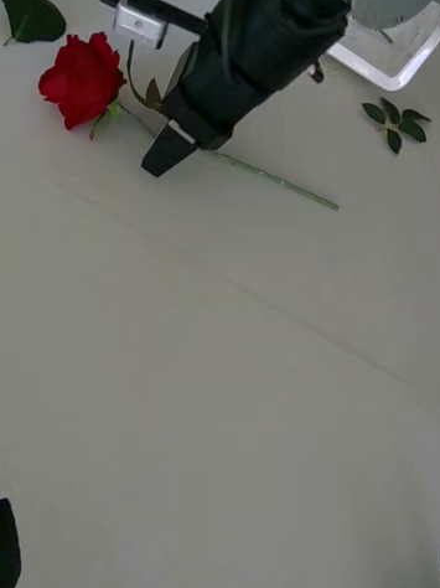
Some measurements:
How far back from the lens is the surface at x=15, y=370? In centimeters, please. approximately 34.7 cm
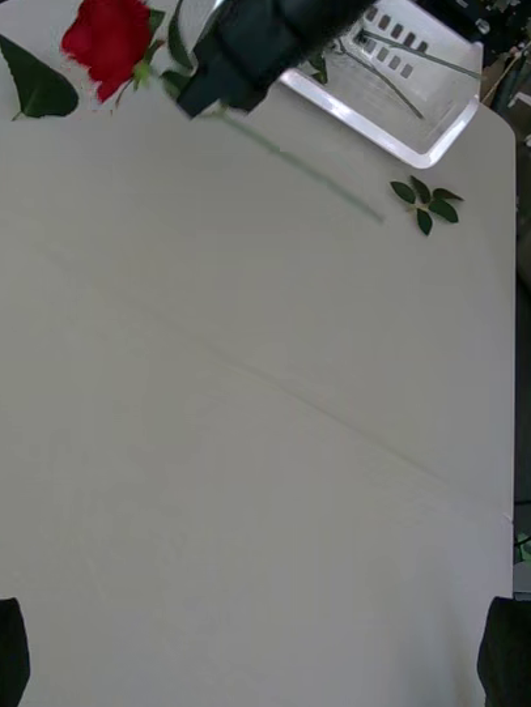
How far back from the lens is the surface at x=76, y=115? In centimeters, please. approximately 52.6 cm
